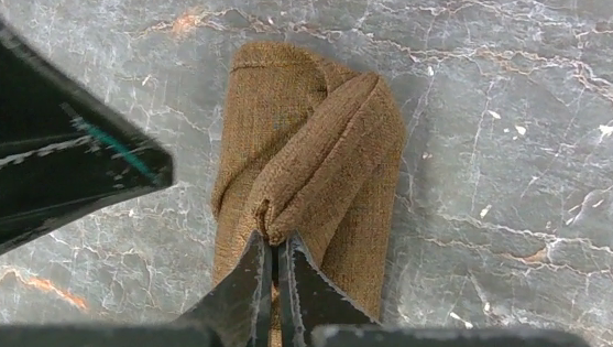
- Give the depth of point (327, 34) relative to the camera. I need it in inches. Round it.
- The distance between the lens and point (327, 34) is 8 in.
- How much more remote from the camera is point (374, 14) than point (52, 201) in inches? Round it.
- Depth-wise, point (374, 14) exceeds point (52, 201) by 3 in.
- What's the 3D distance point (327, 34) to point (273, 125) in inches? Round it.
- A string stretched from point (327, 34) to point (273, 125) would measure 2 in.
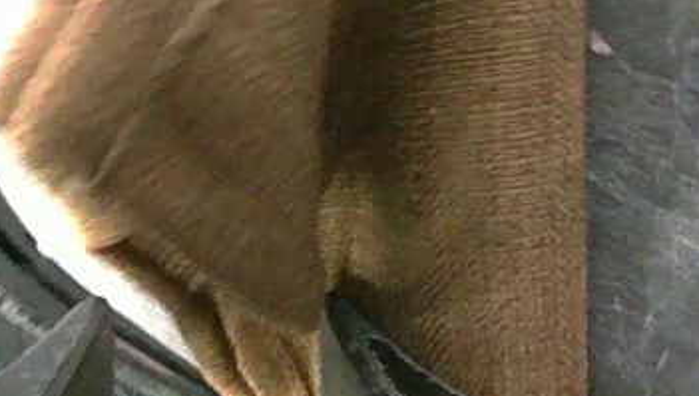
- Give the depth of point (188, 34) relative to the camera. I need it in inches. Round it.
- The distance between the lens and point (188, 34) is 4 in.
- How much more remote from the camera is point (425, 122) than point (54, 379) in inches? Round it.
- Depth-wise, point (425, 122) exceeds point (54, 379) by 1 in.
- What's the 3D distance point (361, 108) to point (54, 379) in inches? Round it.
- A string stretched from point (361, 108) to point (54, 379) would measure 2 in.
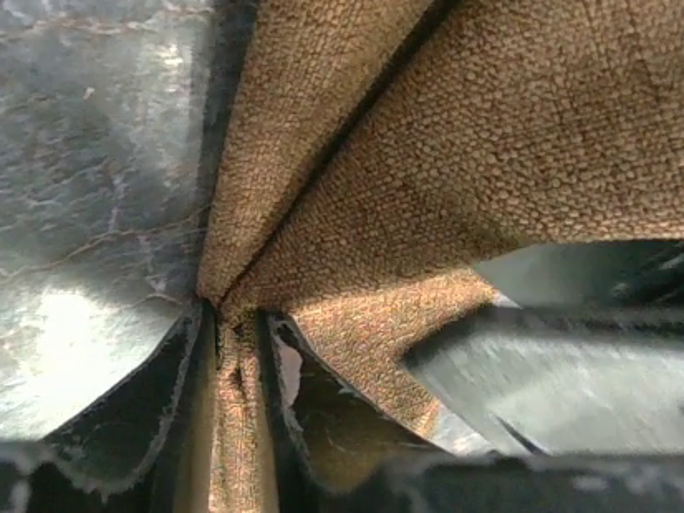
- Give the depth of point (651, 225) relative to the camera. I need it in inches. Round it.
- The distance between the lens and point (651, 225) is 4 in.
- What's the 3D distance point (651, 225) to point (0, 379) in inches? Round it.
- A string stretched from point (651, 225) to point (0, 379) would measure 4 in.
